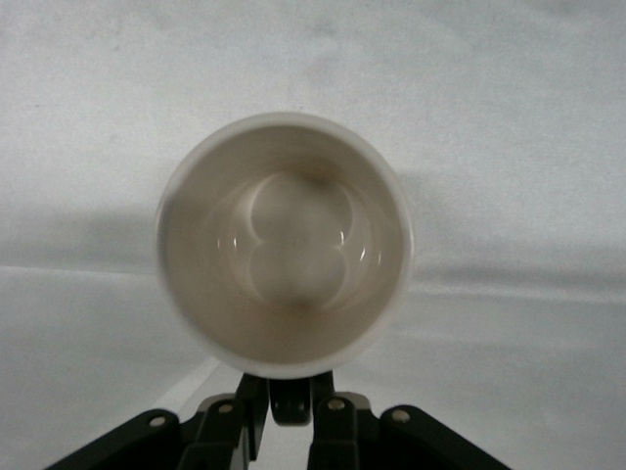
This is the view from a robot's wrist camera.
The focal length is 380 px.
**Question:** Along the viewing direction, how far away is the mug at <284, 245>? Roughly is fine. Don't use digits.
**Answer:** eight inches

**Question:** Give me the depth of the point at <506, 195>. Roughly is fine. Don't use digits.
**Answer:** nine inches

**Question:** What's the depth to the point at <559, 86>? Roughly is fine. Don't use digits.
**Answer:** eight inches

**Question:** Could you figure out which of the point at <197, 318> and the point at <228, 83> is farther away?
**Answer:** the point at <228, 83>

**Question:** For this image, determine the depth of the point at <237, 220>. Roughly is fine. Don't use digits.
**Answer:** eight inches

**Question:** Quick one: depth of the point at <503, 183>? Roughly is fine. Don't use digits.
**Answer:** nine inches

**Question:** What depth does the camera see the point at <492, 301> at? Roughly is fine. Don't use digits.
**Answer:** nine inches

